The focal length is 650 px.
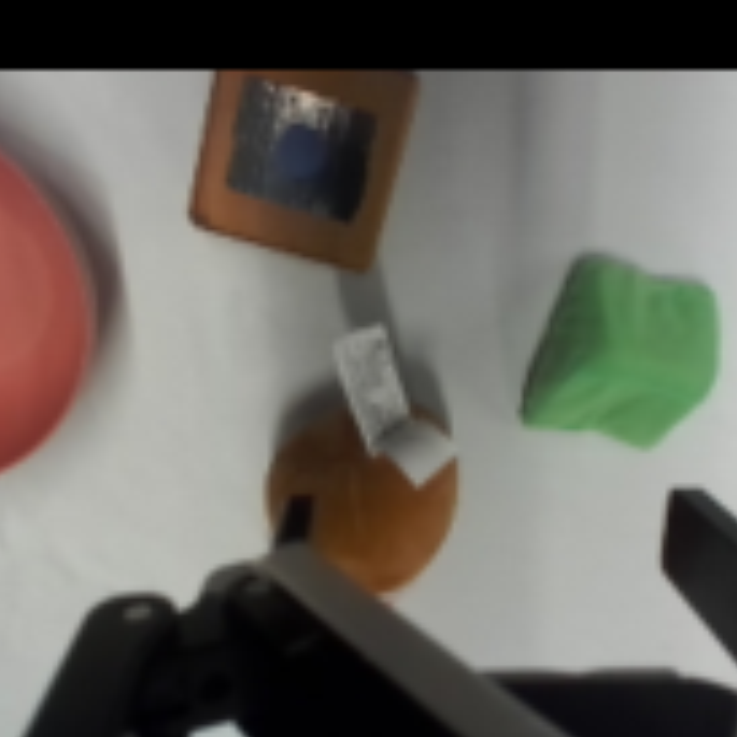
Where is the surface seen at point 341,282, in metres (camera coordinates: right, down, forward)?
(-0.014, -0.045, 0.346)

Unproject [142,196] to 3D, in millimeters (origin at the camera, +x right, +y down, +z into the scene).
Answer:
(-113, -86, 332)

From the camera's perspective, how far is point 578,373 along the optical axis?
0.31 m

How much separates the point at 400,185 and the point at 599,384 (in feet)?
0.46

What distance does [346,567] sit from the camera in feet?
0.99

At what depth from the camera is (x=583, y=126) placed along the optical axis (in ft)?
1.09

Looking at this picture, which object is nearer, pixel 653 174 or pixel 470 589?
pixel 653 174

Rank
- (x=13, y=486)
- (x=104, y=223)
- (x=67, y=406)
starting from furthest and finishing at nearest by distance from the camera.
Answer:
(x=13, y=486) → (x=104, y=223) → (x=67, y=406)

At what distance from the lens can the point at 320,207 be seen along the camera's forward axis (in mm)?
301

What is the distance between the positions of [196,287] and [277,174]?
0.08 metres

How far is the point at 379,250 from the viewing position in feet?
1.12

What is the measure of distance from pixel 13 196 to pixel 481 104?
0.759 ft

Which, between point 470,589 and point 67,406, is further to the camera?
point 470,589

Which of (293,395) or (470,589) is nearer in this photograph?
(293,395)

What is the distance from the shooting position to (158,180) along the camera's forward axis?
0.33 m

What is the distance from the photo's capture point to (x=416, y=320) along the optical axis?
0.35m

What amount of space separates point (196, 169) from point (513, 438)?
21.8cm

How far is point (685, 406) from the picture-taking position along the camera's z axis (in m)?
0.32

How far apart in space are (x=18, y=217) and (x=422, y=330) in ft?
0.69

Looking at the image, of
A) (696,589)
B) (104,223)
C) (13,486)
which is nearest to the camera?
(696,589)

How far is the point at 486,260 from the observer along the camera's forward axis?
13.61 inches

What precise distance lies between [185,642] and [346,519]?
0.20m

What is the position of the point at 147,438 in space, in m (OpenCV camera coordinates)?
(-0.124, 0.040, 0.363)
